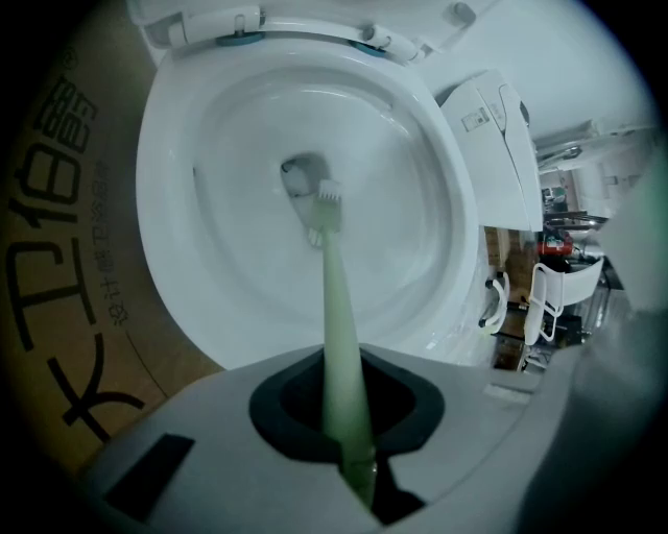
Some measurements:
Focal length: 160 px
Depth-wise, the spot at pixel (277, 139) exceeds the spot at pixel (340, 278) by 3.3 inches.
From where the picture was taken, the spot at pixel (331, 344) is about 3.3 inches away.
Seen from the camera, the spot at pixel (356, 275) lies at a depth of 9.6 inches.
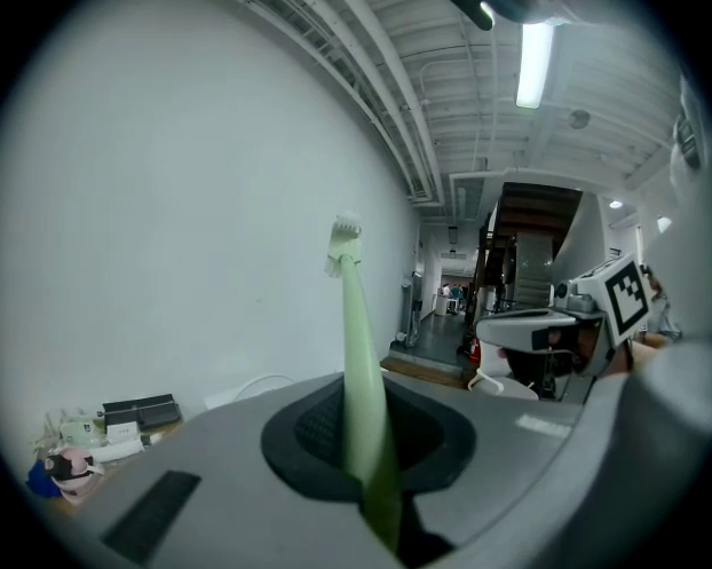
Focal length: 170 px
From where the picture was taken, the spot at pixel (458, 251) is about 166.0 inches away.
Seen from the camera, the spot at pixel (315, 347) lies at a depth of 42.2 inches.
